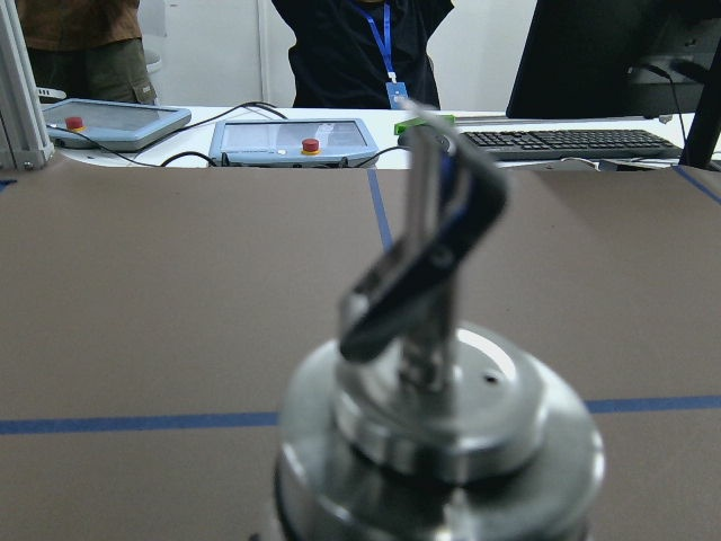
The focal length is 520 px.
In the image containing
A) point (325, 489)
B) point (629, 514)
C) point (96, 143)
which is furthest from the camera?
point (96, 143)

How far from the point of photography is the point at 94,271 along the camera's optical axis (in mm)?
422

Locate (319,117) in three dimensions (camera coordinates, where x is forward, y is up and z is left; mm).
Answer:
(1180, 342, 96)

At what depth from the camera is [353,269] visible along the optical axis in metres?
0.440

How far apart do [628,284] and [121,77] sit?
61.33 inches

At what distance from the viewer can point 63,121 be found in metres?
1.005

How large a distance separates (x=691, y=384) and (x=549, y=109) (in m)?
0.515

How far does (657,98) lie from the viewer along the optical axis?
31.33 inches

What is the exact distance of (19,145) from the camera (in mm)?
568

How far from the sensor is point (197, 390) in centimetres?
31.3

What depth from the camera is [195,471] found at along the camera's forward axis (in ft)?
0.868

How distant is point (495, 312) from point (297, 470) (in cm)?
27.2

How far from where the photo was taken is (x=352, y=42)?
1417mm

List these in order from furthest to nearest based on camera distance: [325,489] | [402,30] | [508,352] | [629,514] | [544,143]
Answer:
[402,30]
[544,143]
[629,514]
[508,352]
[325,489]

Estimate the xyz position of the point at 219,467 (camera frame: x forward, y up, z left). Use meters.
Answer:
(0.267, -0.102, 0.073)

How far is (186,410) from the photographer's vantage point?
0.299m

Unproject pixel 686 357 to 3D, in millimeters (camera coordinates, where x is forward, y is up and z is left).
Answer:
(360, -62, -225)

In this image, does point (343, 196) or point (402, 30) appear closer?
point (343, 196)

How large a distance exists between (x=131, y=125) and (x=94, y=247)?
25.09 inches

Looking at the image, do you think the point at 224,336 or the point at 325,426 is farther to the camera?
the point at 224,336

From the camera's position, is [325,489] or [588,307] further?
[588,307]

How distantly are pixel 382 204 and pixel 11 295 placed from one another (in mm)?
341

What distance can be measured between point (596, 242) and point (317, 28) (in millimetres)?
1208
